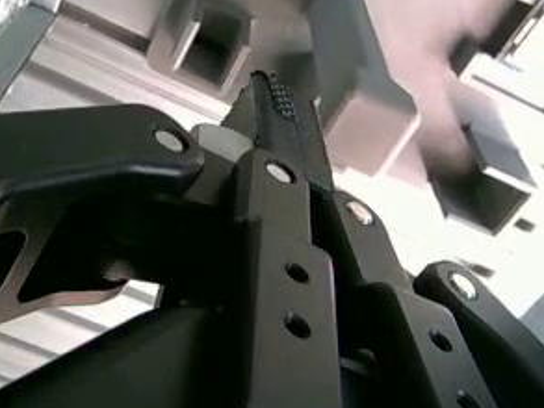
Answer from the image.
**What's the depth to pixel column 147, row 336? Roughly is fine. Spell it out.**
eight centimetres

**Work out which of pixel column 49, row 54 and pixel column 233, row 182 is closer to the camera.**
pixel column 233, row 182

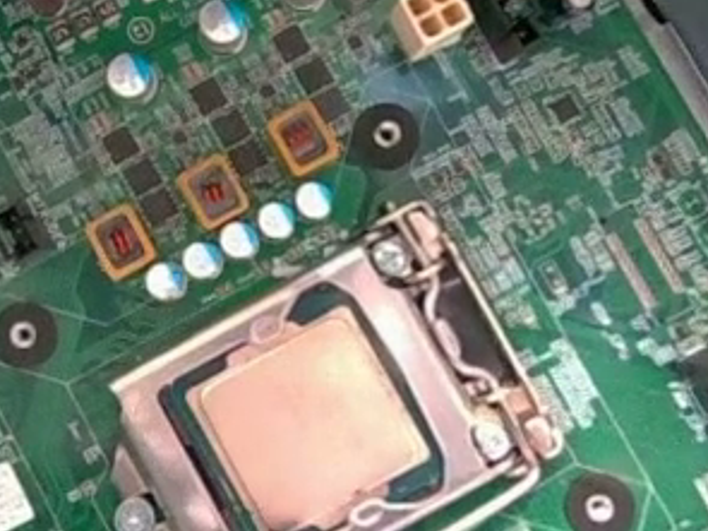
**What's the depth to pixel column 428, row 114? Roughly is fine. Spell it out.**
eighteen centimetres

